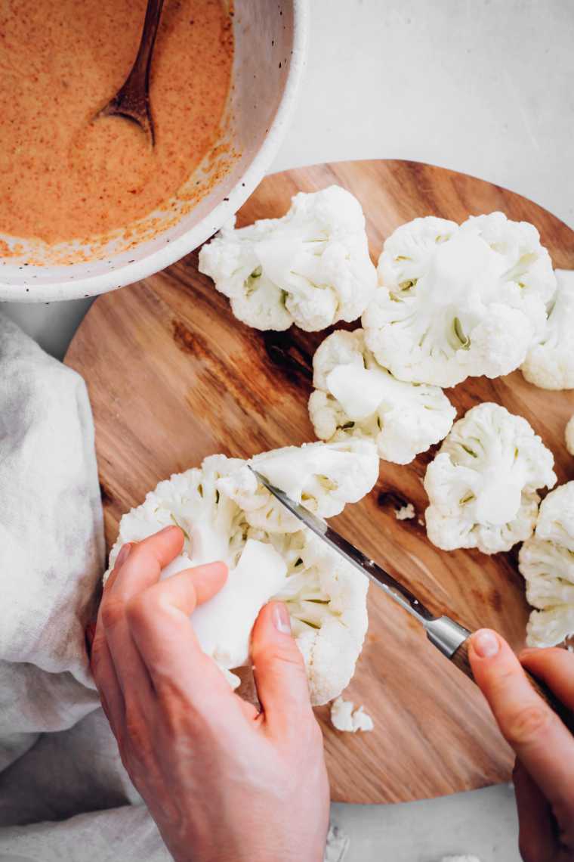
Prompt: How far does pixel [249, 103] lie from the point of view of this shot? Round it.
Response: 0.48 metres

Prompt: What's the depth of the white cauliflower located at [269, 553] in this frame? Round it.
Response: 0.50 metres

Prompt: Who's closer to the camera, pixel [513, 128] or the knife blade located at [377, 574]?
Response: the knife blade located at [377, 574]

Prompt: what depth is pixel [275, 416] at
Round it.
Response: 0.53 metres

